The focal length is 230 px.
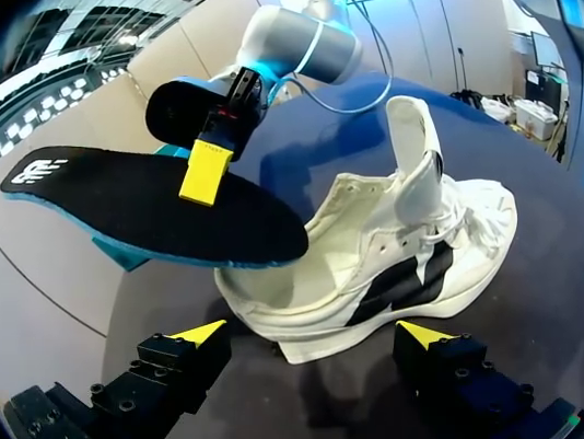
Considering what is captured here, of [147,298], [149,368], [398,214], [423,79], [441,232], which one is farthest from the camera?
[423,79]

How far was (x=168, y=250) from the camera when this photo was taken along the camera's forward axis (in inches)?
3.50

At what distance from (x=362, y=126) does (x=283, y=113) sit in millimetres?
392

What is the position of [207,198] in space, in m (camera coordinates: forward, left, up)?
(0.127, 0.049, 0.012)

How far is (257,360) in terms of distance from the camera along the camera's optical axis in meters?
0.21

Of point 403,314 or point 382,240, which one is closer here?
point 382,240

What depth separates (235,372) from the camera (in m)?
0.21

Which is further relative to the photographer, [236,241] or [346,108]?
[346,108]

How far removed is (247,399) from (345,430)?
10.5cm

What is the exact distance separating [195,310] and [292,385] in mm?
187

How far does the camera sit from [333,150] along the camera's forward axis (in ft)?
1.43

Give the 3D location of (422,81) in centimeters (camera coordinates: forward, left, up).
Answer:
(170.5, -122.6, 139.1)

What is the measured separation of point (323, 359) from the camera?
7.30 inches

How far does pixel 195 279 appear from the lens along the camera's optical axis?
0.34 metres

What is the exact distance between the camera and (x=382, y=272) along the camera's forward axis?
131 mm

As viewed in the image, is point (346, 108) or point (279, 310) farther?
point (346, 108)

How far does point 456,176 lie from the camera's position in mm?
262

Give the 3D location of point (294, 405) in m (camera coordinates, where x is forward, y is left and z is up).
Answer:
(0.162, 0.002, -0.170)

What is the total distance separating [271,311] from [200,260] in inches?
2.81

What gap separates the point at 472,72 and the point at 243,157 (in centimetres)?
251.9

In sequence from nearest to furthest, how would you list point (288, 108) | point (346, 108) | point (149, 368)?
point (149, 368) → point (346, 108) → point (288, 108)

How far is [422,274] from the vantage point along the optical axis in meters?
0.14

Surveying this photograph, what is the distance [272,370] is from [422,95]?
673mm
